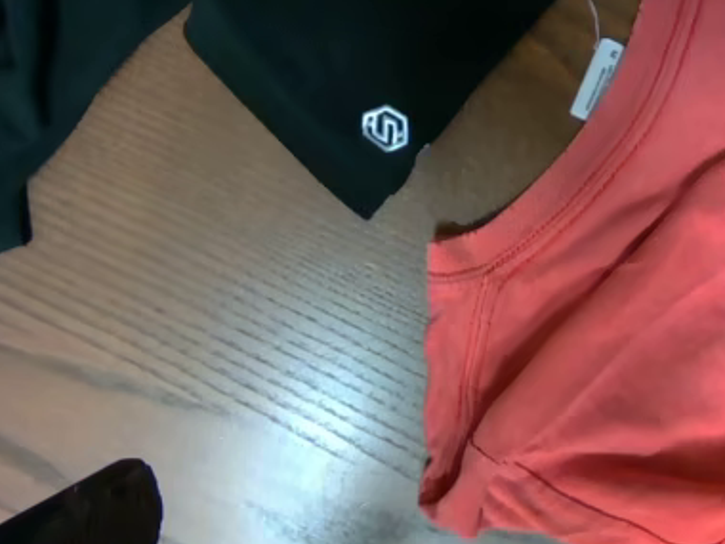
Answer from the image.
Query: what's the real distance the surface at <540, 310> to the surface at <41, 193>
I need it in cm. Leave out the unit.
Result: 21.0
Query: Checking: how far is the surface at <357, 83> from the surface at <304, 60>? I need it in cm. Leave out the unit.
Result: 2.1
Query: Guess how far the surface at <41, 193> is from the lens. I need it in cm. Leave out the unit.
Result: 27.3
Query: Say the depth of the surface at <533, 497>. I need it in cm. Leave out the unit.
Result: 25.0
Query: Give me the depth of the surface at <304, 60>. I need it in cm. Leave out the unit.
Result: 23.9
